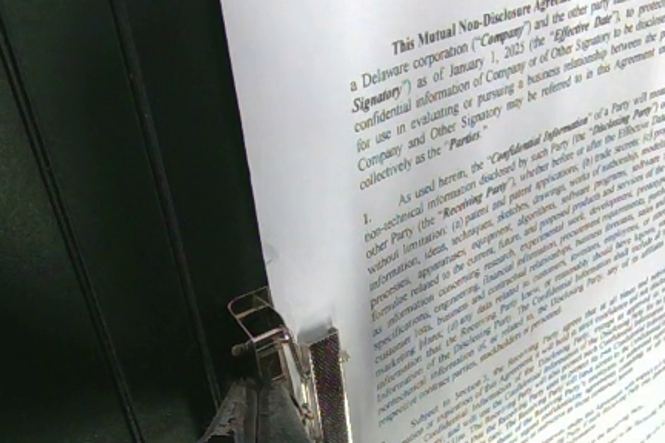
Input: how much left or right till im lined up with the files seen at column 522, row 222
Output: It's 75 millimetres to the right.
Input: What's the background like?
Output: It is a dark, greenish-black surface with long, thin lines running down it.
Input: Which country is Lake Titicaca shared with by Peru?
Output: Peru shares Lake Titicaca with Bolivia.
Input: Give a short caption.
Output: Printed agreement against a dark backdrop
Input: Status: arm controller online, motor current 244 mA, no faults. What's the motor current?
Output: The motor current is 244 mA.
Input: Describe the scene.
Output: A white sheet of printed text fills the right side of the view, tilted at an angle. A metal piece and a dark textured strip sit by its left edge near the bottom. The left side is a dark surface with long lines.
